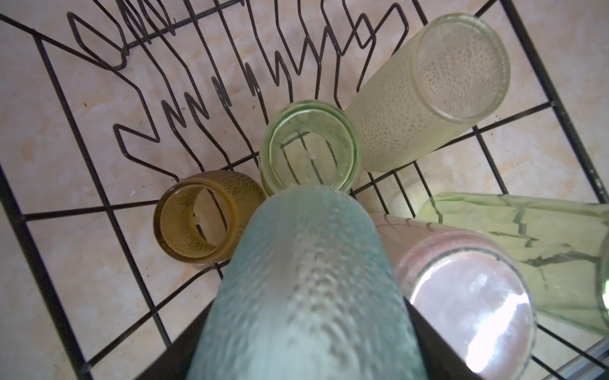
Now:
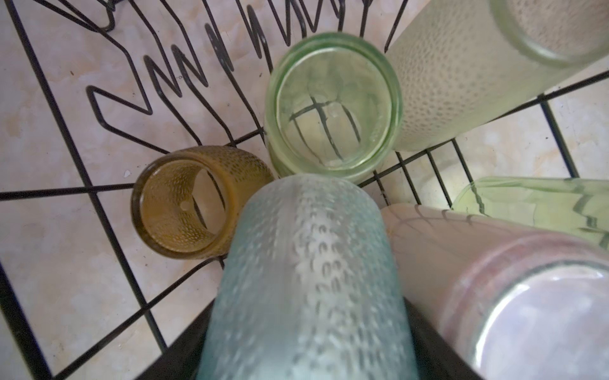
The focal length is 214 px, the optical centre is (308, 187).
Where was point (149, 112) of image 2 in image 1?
[157, 140]
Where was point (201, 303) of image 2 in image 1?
[199, 307]
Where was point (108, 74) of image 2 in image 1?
[119, 106]
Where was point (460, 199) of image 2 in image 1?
[422, 210]
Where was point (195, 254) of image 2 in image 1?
[203, 259]
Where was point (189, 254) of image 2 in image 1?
[199, 259]
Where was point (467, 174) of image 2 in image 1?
[427, 190]
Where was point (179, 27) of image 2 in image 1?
[183, 67]
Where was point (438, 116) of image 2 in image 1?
[392, 148]
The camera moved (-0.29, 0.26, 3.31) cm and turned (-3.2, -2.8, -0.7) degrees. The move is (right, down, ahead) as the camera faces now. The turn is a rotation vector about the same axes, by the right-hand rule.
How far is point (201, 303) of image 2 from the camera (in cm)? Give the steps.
In image 1: (199, 307)
Lens distortion: small, but non-square pixels can throw off triangulation
Depth ≈ 20.8 cm
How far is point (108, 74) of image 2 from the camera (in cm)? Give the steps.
In image 1: (119, 106)
Lens distortion: small, but non-square pixels can throw off triangulation
Depth ≈ 20.0 cm
